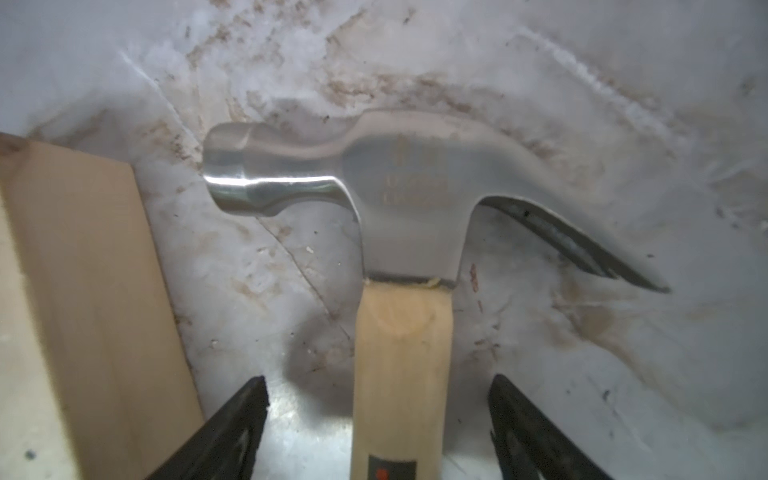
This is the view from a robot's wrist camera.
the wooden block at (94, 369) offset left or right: 8.3 cm to the left
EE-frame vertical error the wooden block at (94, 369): 2.1 cm up
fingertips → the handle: 2.5 cm
